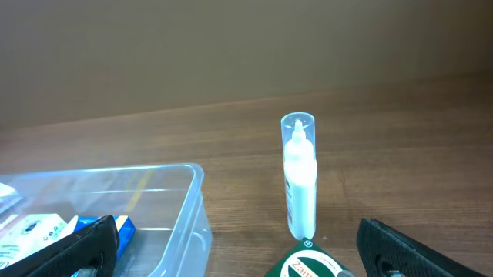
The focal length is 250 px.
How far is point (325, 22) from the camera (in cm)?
50.5
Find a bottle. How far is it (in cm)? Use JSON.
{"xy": [298, 121], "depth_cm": 21.1}
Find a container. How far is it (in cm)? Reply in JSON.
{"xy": [151, 193], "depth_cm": 29.6}
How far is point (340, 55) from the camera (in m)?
0.538
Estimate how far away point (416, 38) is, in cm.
50.7
